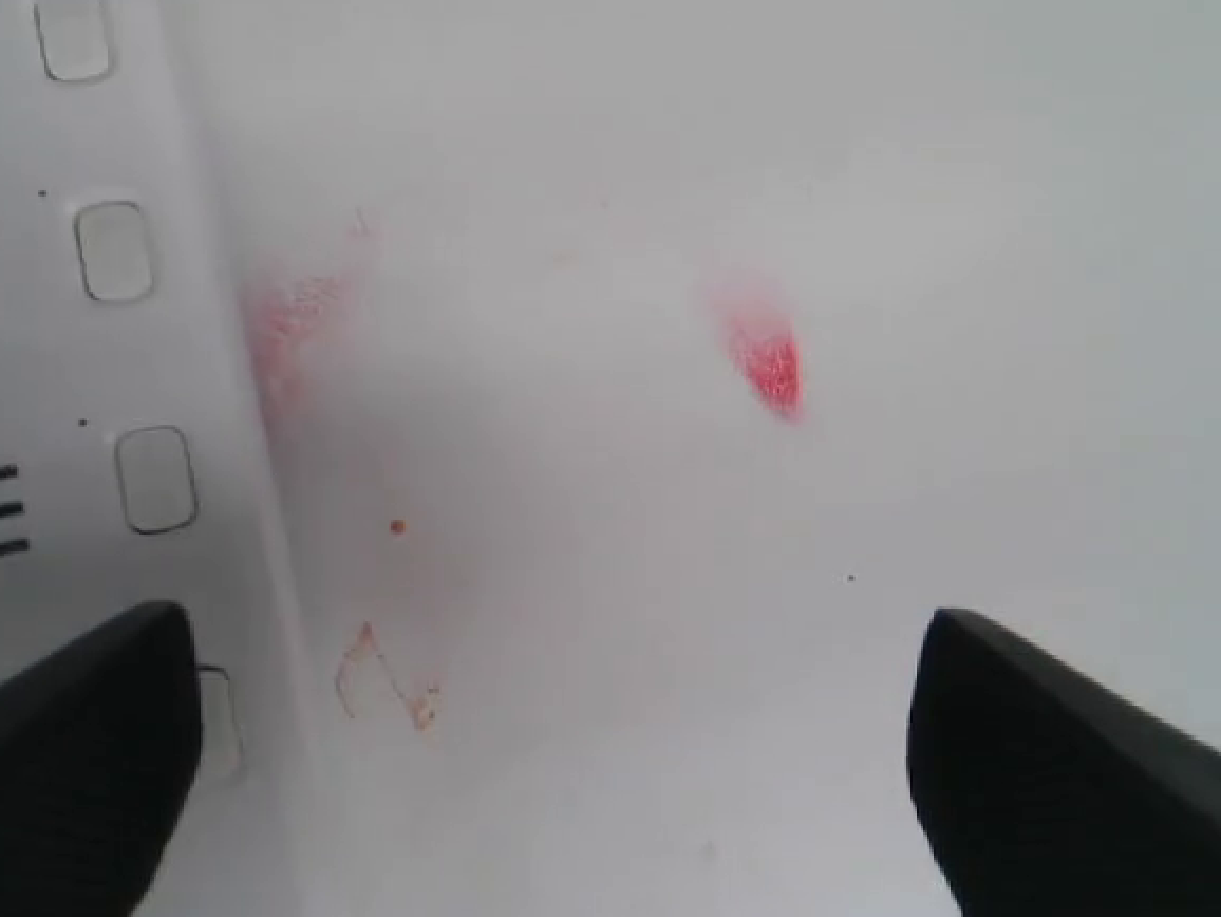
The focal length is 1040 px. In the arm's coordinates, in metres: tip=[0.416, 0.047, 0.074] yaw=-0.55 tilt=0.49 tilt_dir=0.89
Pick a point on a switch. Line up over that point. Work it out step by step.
Switch: at (157, 491)
Going straight down, the gripper lands at: (508, 666)
Gap right in the picture ≈ -0.063 m
Gap up in the picture ≈ 0.032 m
Picture right, in the arm's axes = (cos(yaw), sin(yaw)) = (cos(-0.55), sin(-0.55)) = (0.853, -0.523)
Picture up, in the arm's axes = (-sin(yaw), cos(yaw)) = (0.523, 0.853)
Move = gap right × picture right + gap up × picture up = -0.063 × (0.853, -0.523) + 0.032 × (0.523, 0.853) = (-0.037, 0.060) m
New position = tip + move = (0.416, 0.047) + (-0.037, 0.060) = (0.379, 0.107) m
Length of the move = √((-0.037)² + 0.060²) = 0.070 m
Already lined up (within 0.02 m)? 0.070 ≥ 0.02, so no
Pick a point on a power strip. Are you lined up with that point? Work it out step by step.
Power strip: at (68, 448)
Going straight down, the gripper lands at: (508, 666)
Gap right in the picture ≈ -0.078 m
Gap up in the picture ≈ 0.039 m
Picture right, in the arm's axes = (cos(yaw), sin(yaw)) = (cos(-0.55), sin(-0.55)) = (0.853, -0.523)
Picture up, in the arm's axes = (-sin(yaw), cos(yaw)) = (0.523, 0.853)
Move = gap right × picture right + gap up × picture up = -0.078 × (0.853, -0.523) + 0.039 × (0.523, 0.853) = (-0.046, 0.074) m
New position = tip + move = (0.416, 0.047) + (-0.046, 0.074) = (0.370, 0.121) m
Length of the move = √((-0.046)² + 0.074²) = 0.087 m
Lined up (within 0.02 m)? 0.087 ≥ 0.02, so no
